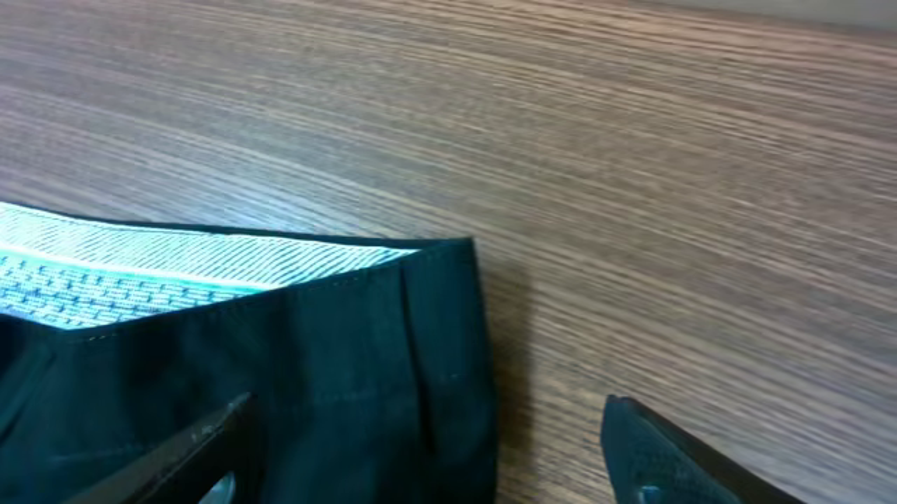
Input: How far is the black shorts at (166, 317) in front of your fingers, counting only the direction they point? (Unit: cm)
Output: Approximately 6.5 cm.
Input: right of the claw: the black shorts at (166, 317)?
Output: No.
